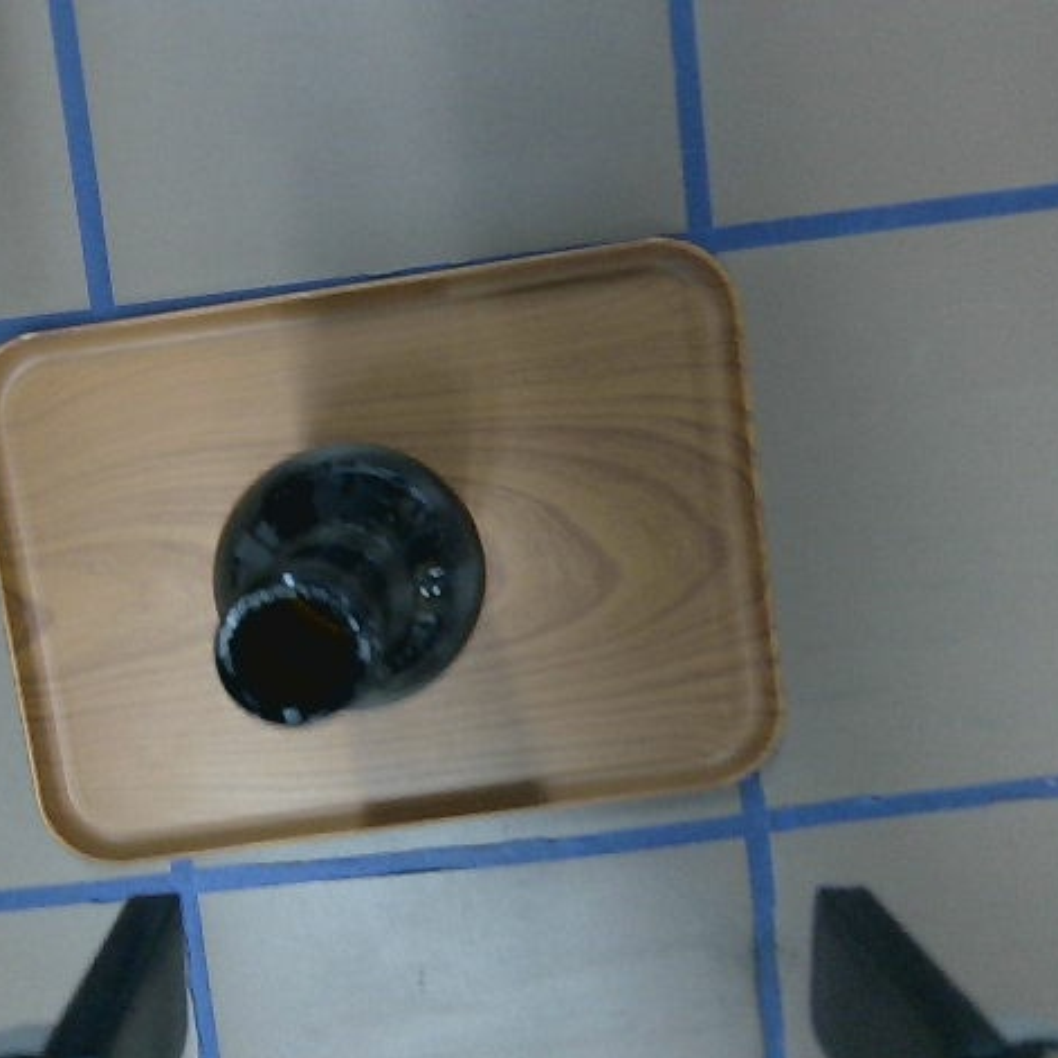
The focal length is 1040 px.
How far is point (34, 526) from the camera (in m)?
0.434
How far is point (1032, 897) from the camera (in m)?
0.443
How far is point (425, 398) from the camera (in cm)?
42.5
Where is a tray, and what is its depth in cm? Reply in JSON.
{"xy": [630, 450], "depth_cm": 42.5}
